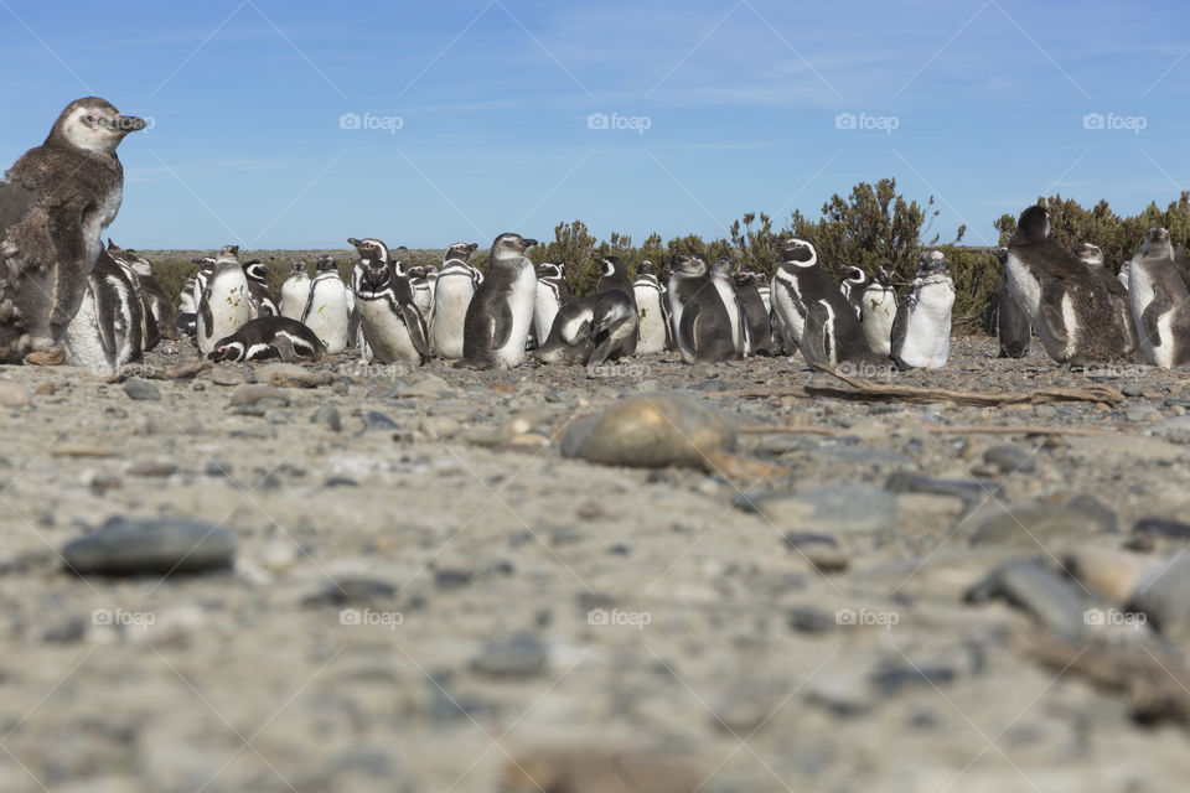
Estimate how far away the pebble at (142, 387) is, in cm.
562.7
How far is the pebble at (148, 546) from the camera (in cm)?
237.1
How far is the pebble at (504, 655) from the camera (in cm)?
185.4
